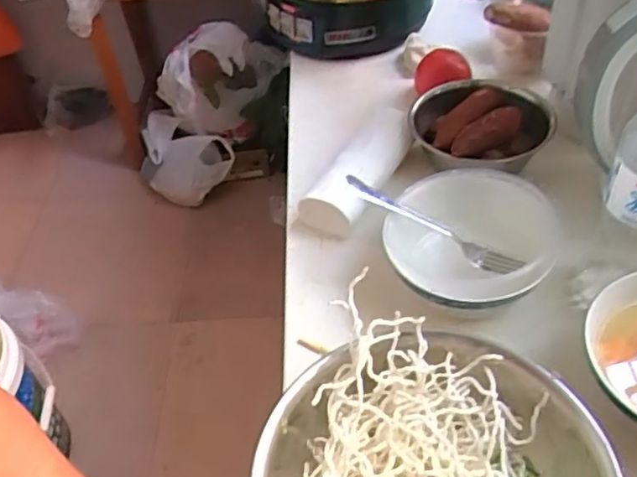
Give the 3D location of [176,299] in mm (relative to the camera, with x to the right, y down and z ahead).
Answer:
(-403, 174, 1744)

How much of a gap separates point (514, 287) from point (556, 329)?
92mm

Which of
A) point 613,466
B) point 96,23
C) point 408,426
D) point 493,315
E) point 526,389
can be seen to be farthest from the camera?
point 96,23

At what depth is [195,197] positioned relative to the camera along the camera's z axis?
1.98 metres

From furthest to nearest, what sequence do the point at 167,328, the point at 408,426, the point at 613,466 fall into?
the point at 167,328 → the point at 408,426 → the point at 613,466

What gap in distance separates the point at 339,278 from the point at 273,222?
4.034 feet

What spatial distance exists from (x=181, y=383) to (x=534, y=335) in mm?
1113

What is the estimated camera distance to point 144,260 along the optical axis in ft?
6.15

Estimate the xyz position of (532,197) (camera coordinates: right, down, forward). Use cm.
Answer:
(20.2, -3.9, 58.6)

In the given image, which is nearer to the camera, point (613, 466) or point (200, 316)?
point (613, 466)

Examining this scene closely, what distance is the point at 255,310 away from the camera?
5.300 ft

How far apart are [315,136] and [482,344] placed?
0.38 m

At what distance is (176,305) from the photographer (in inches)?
67.84

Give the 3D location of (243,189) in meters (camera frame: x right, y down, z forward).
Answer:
(-0.262, -0.173, 2.155)

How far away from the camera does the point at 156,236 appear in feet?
6.35

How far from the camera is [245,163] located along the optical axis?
6.743 ft

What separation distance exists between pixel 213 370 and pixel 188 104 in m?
0.83

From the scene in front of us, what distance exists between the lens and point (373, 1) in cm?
85.7

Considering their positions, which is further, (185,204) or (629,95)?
(185,204)

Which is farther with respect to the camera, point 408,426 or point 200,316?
point 200,316

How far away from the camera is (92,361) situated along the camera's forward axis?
160.1 centimetres

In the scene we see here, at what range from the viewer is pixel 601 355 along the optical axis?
49.5 cm

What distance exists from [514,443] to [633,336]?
137 millimetres
